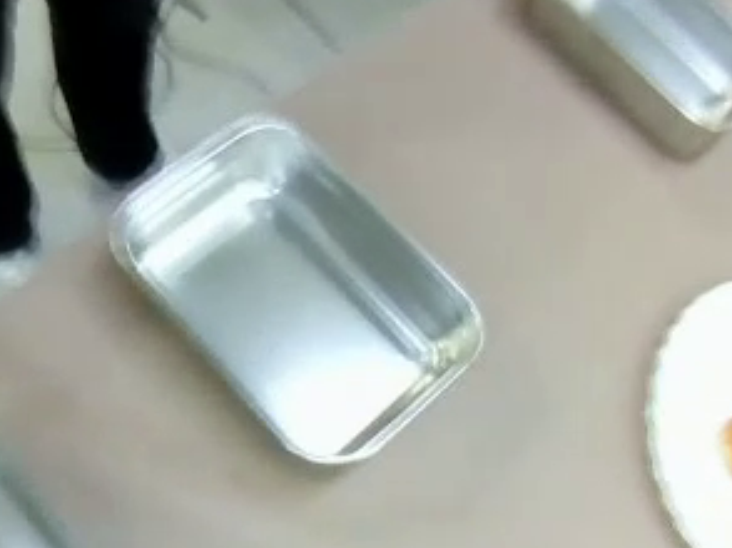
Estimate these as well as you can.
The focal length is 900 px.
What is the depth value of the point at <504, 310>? 55.5 cm
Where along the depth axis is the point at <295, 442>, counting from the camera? 43.4 cm
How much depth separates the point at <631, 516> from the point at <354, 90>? 8.6 cm
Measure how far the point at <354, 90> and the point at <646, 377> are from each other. 26.5 cm
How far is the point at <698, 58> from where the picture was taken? 69.1 cm
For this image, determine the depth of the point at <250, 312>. 51.3 cm
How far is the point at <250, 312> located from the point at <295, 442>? 10.4 cm
